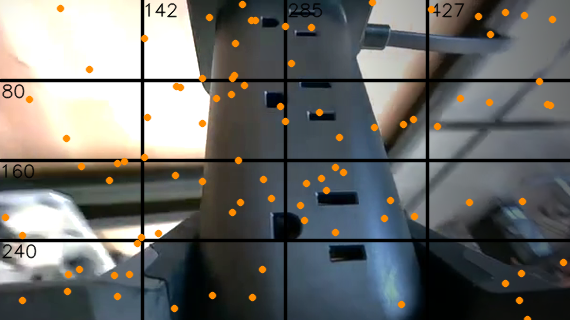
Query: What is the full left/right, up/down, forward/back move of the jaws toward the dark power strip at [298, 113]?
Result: 0 centimetres to the left, 4 centimetres up and 1 centimetre back in the hand's frame.
